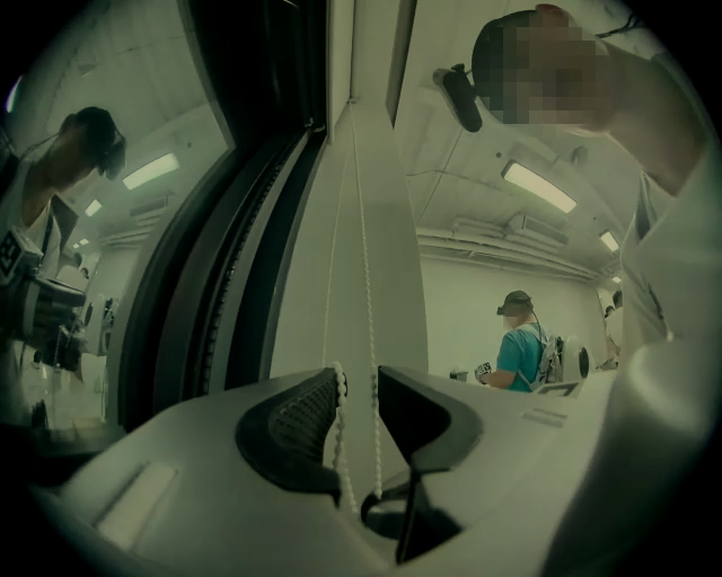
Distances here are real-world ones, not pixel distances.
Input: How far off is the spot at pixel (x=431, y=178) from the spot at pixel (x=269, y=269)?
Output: Roughly 6.1 feet in a straight line.
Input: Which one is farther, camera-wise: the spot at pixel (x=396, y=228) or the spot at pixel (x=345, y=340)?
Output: I think the spot at pixel (x=396, y=228).
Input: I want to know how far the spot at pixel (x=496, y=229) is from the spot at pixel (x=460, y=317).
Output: ~4.2 feet
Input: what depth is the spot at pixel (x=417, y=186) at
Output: 5.2 feet, roughly.
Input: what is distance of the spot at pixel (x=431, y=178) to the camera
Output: Approximately 4.8 feet.
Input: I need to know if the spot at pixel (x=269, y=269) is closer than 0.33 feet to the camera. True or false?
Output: False.
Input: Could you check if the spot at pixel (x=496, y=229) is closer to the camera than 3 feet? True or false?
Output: False.
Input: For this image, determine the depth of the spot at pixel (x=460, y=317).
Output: 6.5 feet, roughly.
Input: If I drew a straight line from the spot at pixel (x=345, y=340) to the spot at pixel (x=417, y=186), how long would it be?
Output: Estimated: 6.1 feet.
